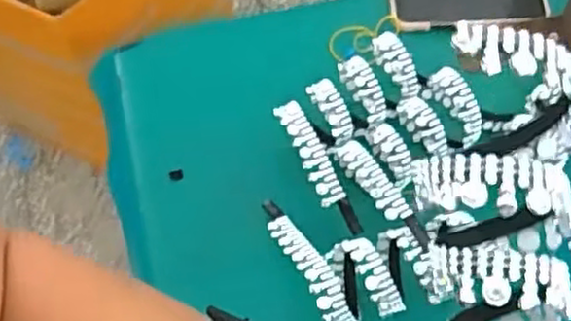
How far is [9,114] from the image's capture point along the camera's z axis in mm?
1474

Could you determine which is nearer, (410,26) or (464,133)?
(464,133)

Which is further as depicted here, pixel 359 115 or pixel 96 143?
pixel 96 143

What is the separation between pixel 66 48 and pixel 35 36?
0.179ft

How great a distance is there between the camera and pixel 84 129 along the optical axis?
4.649 ft

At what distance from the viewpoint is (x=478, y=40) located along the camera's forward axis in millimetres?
701

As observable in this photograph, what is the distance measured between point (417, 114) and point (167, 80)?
241 millimetres

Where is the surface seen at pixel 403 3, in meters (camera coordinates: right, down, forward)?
(0.115, -0.153, 0.706)

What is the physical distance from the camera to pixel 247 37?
0.71 m

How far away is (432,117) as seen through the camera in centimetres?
63.0

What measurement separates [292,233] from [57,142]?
999 mm

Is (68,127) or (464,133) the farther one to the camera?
(68,127)

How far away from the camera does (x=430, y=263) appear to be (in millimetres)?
511

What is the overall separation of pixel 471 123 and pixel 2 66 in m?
0.97

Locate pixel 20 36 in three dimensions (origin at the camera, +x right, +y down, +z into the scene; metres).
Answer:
(-0.412, -0.193, 1.196)

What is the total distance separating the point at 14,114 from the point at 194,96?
35.19 inches

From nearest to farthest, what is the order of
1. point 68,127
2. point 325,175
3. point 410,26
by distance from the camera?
point 325,175 < point 410,26 < point 68,127

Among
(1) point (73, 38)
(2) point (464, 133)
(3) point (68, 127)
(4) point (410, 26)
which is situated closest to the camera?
(2) point (464, 133)

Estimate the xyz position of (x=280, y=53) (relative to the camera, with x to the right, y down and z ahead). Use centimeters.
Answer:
(-0.4, -10.2, 70.6)

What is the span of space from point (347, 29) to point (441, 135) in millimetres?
146

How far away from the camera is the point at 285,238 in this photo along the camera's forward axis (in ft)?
1.80

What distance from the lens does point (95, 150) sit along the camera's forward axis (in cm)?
143.9

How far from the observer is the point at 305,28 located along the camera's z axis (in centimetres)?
70.4
